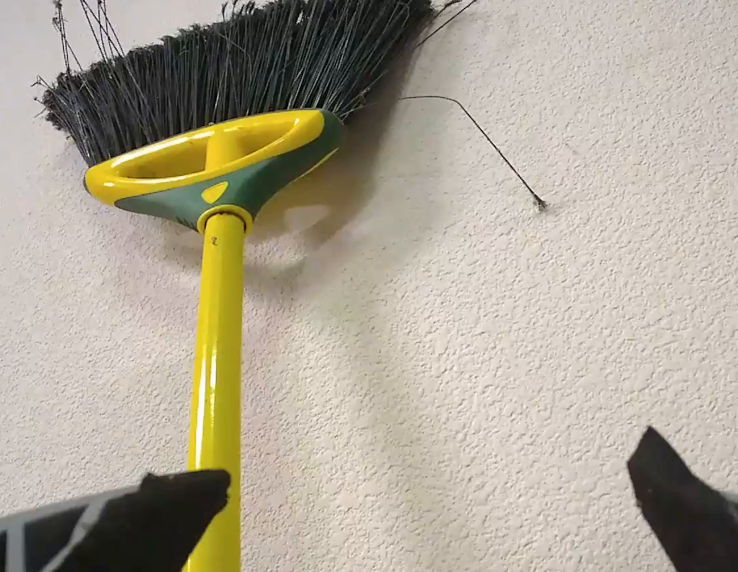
- Find the depth of the spot at (248, 162). In cm, please. Reply in plain English.
- Maybe 42.3 centimetres.
- Which is nearer to us in this shot, the spot at (145, 22) or the spot at (673, 353)? Reply in plain English.
- The spot at (673, 353), by the look of it.
- Guess how far the spot at (451, 528) is from the lens. In cm, please. Reply in plain English.
- It's 32.5 centimetres away.
- Tell me how far into the scene the spot at (297, 234) sits, measured from the camera. In cm, please. Reply in plain English.
- About 46.6 centimetres.
- camera to the spot at (176, 229) distance pls
In cm, please. Reply in plain English.
- 52.4 centimetres from the camera.
